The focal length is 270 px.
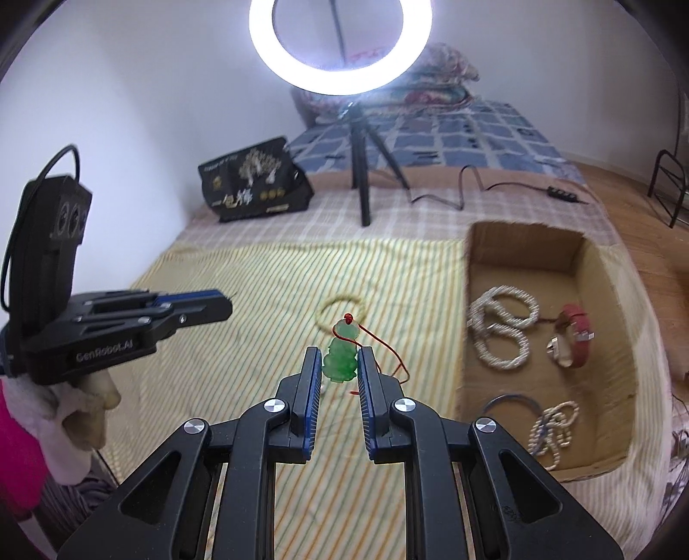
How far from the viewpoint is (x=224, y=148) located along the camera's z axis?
68.9 cm

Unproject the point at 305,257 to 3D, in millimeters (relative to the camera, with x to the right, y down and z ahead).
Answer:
(-52, -44, 400)

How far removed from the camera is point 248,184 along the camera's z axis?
487 mm

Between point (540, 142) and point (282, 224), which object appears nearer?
point (282, 224)

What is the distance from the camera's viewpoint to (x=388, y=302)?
30.4 centimetres

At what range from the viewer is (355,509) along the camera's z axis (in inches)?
6.56

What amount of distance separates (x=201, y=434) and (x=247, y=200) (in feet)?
1.69

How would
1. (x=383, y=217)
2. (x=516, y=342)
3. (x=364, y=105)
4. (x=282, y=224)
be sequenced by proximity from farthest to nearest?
(x=364, y=105)
(x=282, y=224)
(x=383, y=217)
(x=516, y=342)

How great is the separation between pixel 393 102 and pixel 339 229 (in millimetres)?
844

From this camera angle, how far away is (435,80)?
75.1cm

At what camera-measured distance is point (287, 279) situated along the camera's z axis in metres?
0.37

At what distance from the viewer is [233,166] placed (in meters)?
0.47

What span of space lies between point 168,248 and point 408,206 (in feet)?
1.89

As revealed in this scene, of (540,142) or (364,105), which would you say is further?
(364,105)

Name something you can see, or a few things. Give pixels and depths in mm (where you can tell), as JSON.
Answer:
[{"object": "open cardboard box", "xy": [472, 294]}, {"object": "red cord", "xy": [388, 351]}, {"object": "red bracelet", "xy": [577, 340]}, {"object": "green jade pendant", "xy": [341, 361], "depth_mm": 121}, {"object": "blue ring", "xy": [513, 403]}]

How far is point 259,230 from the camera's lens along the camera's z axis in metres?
0.49

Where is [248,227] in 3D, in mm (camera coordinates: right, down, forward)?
(-186, -121, 511)

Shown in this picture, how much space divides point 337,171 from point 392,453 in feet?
2.02
